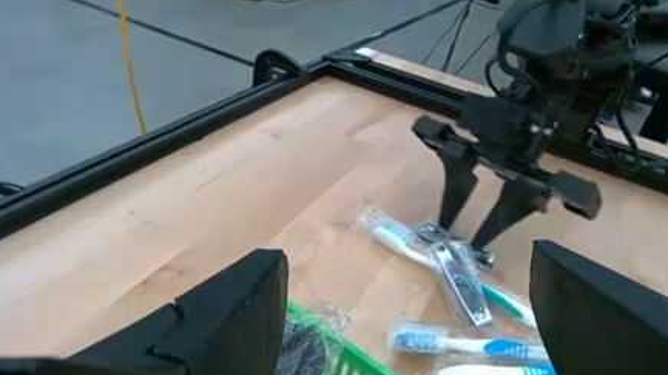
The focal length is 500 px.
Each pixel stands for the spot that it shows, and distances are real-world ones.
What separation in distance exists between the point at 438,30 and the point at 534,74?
395.4 cm

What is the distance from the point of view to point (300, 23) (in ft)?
12.59

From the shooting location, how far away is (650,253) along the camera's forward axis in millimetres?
486

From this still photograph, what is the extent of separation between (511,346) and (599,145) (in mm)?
393

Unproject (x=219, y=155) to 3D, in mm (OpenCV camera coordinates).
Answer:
(-119, -34, 531)

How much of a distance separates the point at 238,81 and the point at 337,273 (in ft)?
8.31

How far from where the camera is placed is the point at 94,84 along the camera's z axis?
2.54m

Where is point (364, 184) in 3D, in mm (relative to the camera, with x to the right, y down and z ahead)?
(33, -3, 525)

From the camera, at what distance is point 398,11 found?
4593mm

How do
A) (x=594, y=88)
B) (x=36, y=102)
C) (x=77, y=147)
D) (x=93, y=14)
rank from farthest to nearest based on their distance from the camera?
1. (x=93, y=14)
2. (x=36, y=102)
3. (x=77, y=147)
4. (x=594, y=88)

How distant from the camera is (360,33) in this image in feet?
12.69

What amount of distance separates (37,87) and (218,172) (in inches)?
92.98

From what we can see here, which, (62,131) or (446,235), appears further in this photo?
(62,131)

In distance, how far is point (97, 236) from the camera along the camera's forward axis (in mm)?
404

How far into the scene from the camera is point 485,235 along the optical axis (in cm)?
44.9

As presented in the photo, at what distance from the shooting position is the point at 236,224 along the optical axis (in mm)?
441

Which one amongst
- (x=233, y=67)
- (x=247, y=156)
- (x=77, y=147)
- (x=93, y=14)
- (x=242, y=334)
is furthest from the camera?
(x=93, y=14)

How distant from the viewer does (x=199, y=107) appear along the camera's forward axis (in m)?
2.48

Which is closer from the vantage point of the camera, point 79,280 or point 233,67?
point 79,280

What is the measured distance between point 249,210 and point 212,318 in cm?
39.4

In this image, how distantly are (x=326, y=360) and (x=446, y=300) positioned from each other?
0.18m

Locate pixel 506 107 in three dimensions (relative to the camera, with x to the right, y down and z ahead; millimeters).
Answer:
(141, -65, 397)

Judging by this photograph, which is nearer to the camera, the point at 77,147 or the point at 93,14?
the point at 77,147
